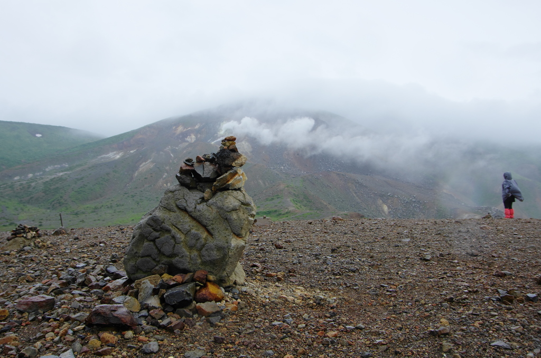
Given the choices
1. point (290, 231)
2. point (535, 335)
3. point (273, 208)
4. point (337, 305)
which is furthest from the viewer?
point (273, 208)

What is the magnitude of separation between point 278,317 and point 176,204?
3.94 meters

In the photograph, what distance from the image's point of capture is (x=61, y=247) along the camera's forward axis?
13062 millimetres

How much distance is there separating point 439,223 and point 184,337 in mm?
12053

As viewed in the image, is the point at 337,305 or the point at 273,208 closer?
the point at 337,305

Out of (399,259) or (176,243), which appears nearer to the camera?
(176,243)

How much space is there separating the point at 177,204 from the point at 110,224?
4491 centimetres

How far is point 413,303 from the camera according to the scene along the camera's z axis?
278 inches

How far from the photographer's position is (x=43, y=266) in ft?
33.9

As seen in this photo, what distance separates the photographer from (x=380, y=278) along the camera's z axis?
28.7ft

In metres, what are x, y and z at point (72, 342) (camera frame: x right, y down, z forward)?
(-3.49, 2.88, 5.74)

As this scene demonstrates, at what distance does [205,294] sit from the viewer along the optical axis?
23.9 feet

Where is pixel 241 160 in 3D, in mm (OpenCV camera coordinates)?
(-814, -516, 9211)

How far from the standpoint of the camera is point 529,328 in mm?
5445

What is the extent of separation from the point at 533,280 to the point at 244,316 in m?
6.50

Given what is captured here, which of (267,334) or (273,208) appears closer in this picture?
(267,334)

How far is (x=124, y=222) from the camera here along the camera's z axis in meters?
47.8

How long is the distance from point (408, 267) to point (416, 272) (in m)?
0.45

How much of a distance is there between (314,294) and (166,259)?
12.4 ft

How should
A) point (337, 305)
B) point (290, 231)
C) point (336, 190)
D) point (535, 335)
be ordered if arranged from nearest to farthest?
1. point (535, 335)
2. point (337, 305)
3. point (290, 231)
4. point (336, 190)

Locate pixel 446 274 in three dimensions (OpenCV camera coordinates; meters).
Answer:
(4.50, 2.45, 8.31)

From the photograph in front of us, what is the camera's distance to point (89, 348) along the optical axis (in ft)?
18.2

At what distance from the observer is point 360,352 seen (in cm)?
544
